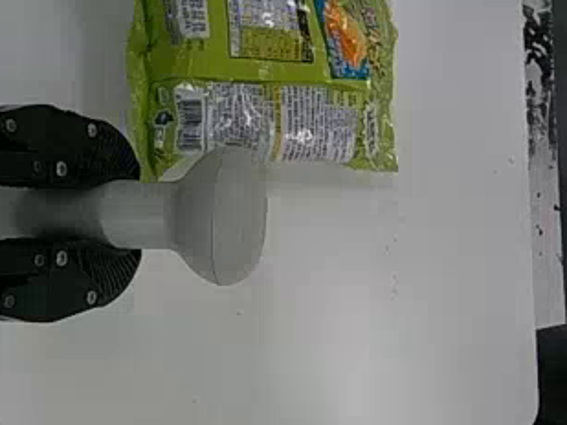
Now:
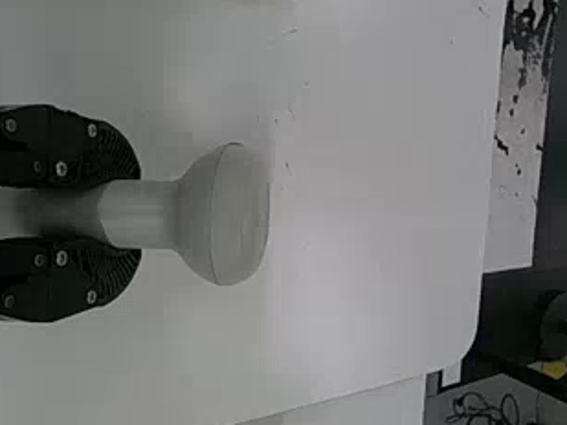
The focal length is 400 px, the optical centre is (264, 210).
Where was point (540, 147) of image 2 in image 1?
[557, 208]
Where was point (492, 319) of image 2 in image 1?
hidden
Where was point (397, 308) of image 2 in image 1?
[475, 389]
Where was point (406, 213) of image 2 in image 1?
[474, 315]
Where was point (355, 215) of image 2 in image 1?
[439, 320]
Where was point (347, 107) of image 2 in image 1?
[429, 245]
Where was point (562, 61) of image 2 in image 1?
[566, 129]
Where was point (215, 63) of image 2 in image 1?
[348, 230]
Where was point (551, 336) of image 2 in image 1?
out of view
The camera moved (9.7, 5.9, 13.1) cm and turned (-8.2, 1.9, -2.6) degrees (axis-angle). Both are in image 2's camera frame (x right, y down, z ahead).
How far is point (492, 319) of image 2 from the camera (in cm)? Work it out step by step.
Same point in image 1: hidden, so can't triangulate
Estimated depth ≈ 160.8 cm
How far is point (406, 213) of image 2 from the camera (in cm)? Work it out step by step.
Same point in image 1: (474, 315)
Lens distortion: small
Without the rotation = (474, 315) rotated by (8.2, -1.9, 2.6) degrees = (448, 263)
Disparity in y = 263 - 213 = 50 px
Pixels from centre = 263 - 210 = 53 px
Depth = (focal length × move down - pixels from centre × move ahead) / disparity = (400 × 5.9 - 53 × 13.1) / 50 = (2360 - 694.3) / 50 = 1665.7 / 50 = 33.3 cm
